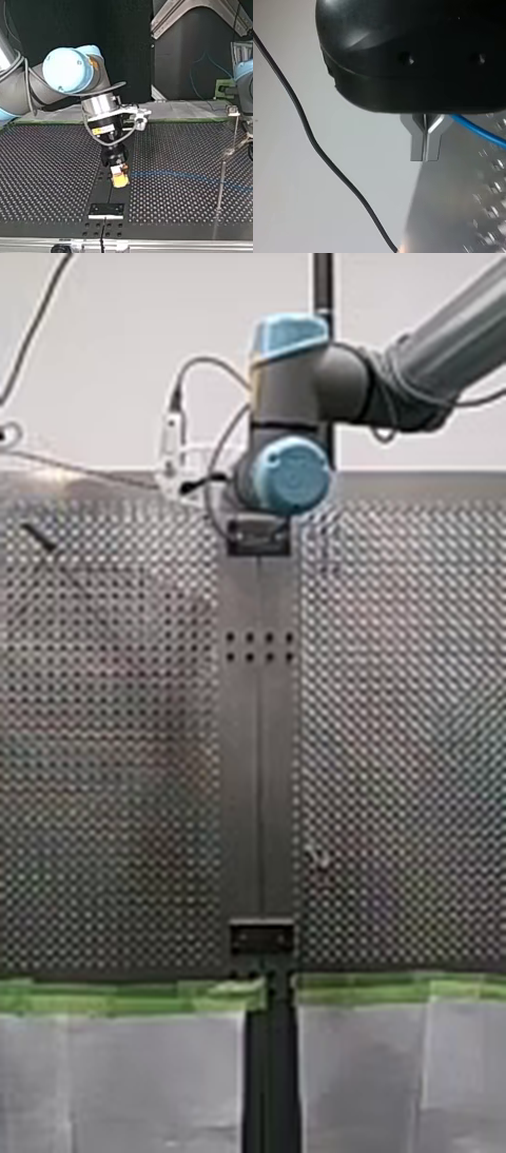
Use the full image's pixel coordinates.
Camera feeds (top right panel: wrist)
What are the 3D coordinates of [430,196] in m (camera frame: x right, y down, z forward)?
(0.041, 0.056, 0.253)

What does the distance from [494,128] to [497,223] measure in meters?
0.082

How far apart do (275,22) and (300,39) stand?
2.47 inches

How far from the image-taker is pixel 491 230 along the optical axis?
226 mm

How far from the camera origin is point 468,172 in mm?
254

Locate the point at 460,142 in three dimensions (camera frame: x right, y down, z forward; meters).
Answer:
(0.069, 0.014, 0.271)

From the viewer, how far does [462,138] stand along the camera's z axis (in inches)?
10.73

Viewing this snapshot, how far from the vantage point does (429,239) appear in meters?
0.235

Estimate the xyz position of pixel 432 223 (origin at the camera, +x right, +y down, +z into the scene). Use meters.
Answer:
(0.041, 0.074, 0.241)

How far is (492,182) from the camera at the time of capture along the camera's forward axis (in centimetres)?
24.4

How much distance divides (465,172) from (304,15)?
13.49 inches

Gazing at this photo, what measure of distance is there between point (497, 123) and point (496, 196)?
0.066 meters

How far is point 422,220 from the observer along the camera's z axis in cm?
24.4

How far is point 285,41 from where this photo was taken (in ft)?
1.485

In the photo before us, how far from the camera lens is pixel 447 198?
9.75 inches

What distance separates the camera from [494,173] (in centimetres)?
24.8
